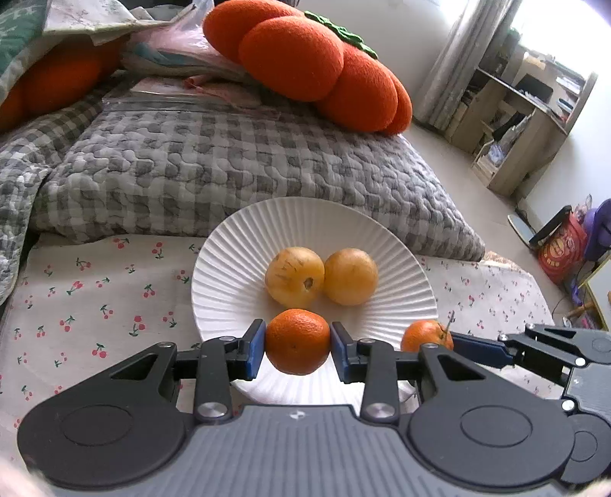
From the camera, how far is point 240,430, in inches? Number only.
2.1
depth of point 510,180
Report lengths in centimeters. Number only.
150.0
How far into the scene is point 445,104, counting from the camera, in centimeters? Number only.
173.9
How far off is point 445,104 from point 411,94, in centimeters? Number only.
30.5
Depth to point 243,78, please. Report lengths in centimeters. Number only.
37.0
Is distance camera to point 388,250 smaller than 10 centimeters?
Nope.
